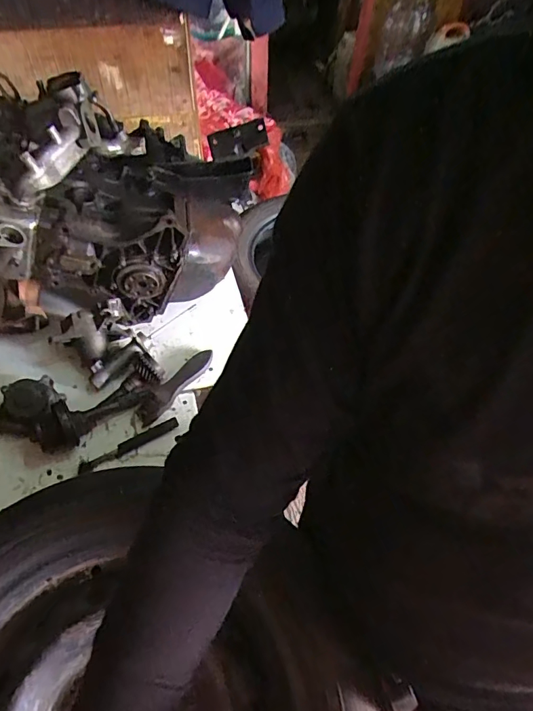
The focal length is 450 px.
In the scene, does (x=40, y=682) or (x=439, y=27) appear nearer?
(x=40, y=682)

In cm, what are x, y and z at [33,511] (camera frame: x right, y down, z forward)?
(-27.4, 18.4, 53.2)

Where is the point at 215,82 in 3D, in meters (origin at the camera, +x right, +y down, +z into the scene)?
(-0.229, -1.221, 2.024)

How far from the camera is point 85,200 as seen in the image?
0.754 metres

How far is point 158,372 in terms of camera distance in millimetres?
798

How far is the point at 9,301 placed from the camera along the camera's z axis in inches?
32.41

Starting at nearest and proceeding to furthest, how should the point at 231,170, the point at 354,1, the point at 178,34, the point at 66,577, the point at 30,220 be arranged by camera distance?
the point at 66,577 → the point at 30,220 → the point at 231,170 → the point at 178,34 → the point at 354,1

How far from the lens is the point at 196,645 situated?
0.329 meters

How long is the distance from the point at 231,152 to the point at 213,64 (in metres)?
1.648

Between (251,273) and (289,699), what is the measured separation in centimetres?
89.8

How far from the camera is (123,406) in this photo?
788 mm

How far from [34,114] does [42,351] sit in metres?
0.403

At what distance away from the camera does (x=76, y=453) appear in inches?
29.47

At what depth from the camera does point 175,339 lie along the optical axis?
2.906 feet

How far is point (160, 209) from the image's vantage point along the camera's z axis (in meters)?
0.801

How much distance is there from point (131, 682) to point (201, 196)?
71.4 cm

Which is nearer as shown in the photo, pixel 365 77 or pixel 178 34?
pixel 178 34

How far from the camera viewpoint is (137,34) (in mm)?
918

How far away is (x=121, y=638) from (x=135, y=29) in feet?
3.429

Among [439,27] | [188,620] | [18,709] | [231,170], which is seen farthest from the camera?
[439,27]

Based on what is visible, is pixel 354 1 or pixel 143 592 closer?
pixel 143 592

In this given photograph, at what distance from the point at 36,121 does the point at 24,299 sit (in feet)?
1.004

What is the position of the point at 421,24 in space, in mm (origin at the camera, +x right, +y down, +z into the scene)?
(672, -1437, 1962)
